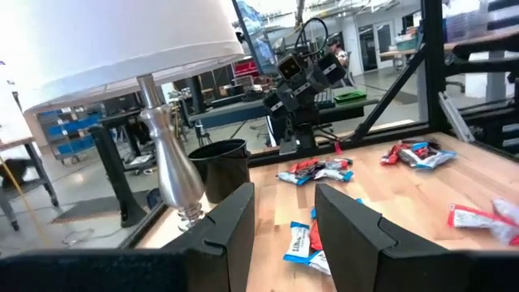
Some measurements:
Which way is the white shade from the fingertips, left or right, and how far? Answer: 153 mm left, more or less.
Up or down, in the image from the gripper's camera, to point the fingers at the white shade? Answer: Up in the wrist-cam view.
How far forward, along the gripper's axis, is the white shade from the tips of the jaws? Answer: 129 mm ahead.
